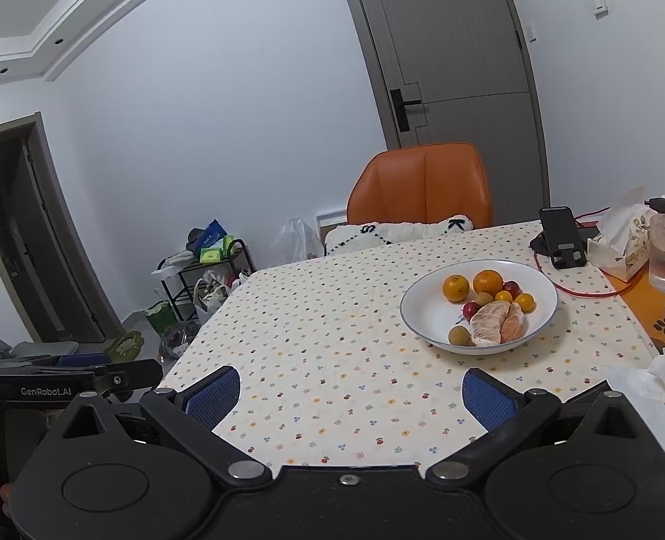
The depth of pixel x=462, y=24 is 4.6 ft.
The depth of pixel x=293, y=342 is 1.7 ft.
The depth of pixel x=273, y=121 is 6.0 ft.
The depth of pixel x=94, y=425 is 0.2 ft.
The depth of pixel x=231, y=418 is 1.3 ft.
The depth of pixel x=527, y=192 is 5.7 ft.
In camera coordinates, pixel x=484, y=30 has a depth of 4.6 ft.
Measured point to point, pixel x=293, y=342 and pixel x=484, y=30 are 6.1 ft apart.
